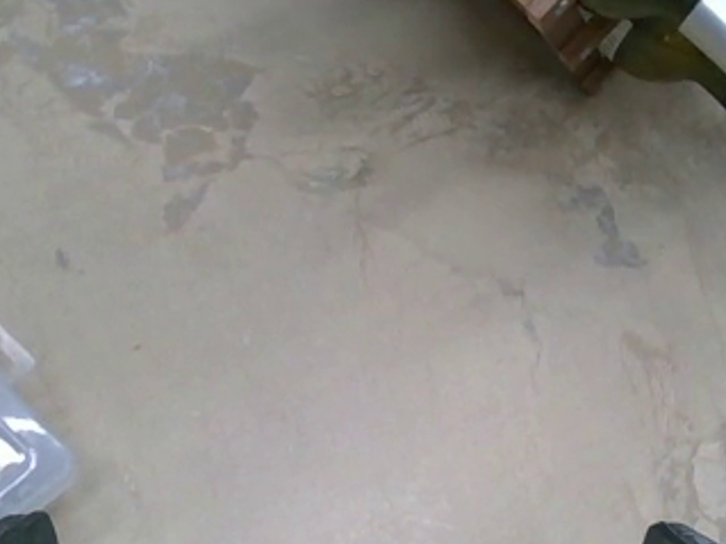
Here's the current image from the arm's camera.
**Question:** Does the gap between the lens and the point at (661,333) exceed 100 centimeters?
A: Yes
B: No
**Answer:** B

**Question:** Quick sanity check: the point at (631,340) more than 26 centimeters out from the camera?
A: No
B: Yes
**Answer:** B

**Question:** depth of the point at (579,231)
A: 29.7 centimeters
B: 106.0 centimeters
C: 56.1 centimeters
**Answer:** C

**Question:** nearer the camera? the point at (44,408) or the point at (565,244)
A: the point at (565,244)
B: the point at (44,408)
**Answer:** B

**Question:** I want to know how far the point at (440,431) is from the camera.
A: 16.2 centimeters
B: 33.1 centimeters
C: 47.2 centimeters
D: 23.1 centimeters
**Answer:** C

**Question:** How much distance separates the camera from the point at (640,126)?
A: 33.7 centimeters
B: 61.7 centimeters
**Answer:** B

